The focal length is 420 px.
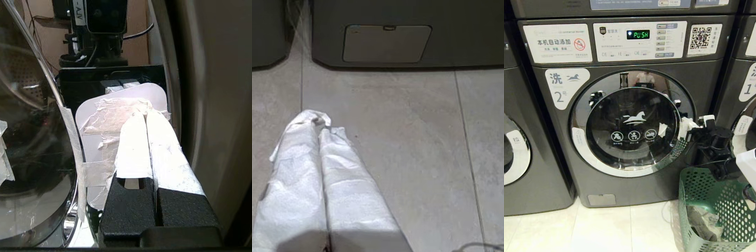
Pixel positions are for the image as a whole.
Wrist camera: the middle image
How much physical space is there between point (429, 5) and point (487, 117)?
0.927ft

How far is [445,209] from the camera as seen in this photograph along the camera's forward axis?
2.801 ft

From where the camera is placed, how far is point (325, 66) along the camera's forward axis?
3.226ft

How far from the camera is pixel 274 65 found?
965mm

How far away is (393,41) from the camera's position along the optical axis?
2.961 ft

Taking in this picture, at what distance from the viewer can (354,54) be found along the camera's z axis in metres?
0.928

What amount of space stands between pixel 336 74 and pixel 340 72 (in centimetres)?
1.1

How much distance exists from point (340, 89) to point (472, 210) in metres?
0.373

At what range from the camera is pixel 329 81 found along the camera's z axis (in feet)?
3.166

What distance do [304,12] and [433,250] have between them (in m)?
0.619

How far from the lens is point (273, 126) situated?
2.914ft

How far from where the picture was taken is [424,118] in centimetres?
95.0

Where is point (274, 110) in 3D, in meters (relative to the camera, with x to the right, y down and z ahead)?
(-0.229, -0.035, 0.909)

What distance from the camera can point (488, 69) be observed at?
1.037 meters

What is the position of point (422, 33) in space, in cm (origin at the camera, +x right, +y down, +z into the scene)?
(8.0, -18.3, 89.3)

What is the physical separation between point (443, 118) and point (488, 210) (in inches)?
8.33

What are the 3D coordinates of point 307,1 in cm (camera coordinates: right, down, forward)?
(-17.3, -30.0, 102.1)

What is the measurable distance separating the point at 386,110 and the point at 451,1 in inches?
9.86
